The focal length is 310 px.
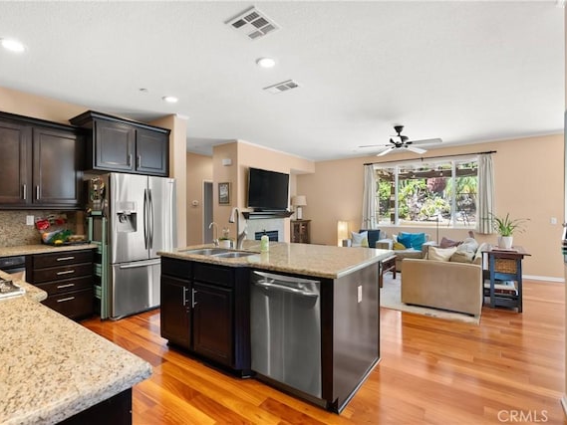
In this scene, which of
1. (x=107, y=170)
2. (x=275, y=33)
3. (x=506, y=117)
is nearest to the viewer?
(x=275, y=33)

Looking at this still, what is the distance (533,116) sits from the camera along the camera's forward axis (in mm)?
4680

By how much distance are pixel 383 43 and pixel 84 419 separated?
2.97 metres

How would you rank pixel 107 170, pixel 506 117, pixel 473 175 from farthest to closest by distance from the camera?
1. pixel 473 175
2. pixel 506 117
3. pixel 107 170

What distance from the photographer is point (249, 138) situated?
5948 millimetres

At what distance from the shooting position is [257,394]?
2185mm

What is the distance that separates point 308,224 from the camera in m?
8.70

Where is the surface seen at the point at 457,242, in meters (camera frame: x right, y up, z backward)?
(3.17, -0.54, -5.77)

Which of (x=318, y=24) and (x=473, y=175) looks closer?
(x=318, y=24)

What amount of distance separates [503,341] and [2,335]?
12.4 feet

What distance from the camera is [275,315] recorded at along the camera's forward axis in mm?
2208

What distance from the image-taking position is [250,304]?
2.35 meters

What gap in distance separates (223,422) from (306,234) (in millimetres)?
6829

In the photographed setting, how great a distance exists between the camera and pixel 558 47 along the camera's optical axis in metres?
2.72

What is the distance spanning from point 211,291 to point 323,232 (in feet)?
20.7

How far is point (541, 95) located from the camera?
12.5ft

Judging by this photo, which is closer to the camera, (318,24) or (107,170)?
(318,24)

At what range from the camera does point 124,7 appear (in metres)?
2.10

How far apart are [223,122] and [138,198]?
1.83 m

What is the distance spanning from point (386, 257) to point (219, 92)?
259cm

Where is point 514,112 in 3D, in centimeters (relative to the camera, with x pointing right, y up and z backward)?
(326, 141, -449)

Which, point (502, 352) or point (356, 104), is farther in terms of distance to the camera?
point (356, 104)

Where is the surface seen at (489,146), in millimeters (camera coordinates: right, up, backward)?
(4097, 1311, -6318)
